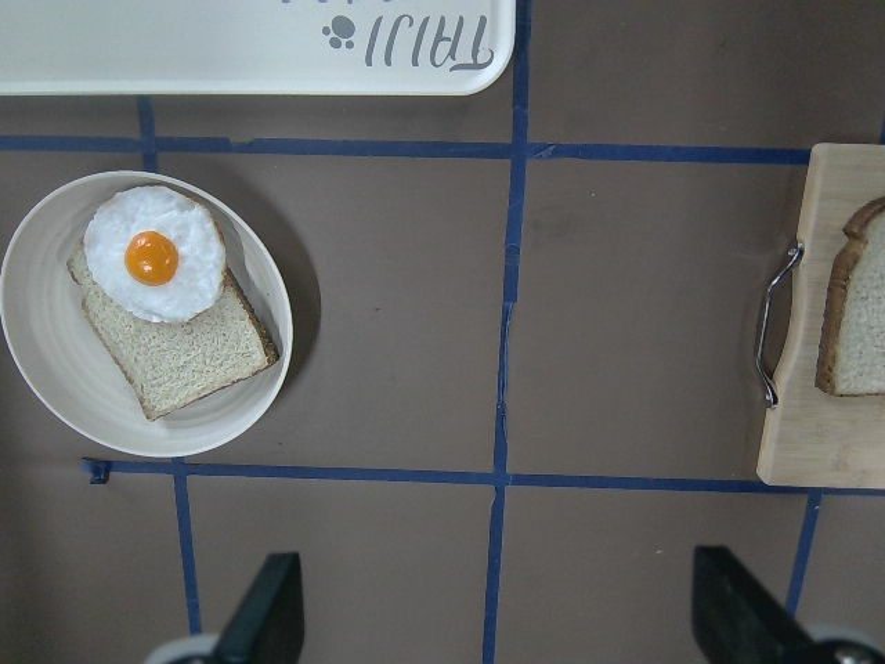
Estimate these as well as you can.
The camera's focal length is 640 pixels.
how much distance between gripper fingers and the bread at column 858, row 299
(Unit: centimeters)

36.8 cm

How far must the end effector move forward until its tips are level with the tray at column 250, row 42 (centimeters)?

26.4 cm

For the next grasp on the tray at column 250, row 42, shift left or shift right?

Left

In the picture from the camera on the wrist, what's the up/down difference between the tray at column 250, row 42 and the gripper's direction line (centimeters)?

21.8 cm up

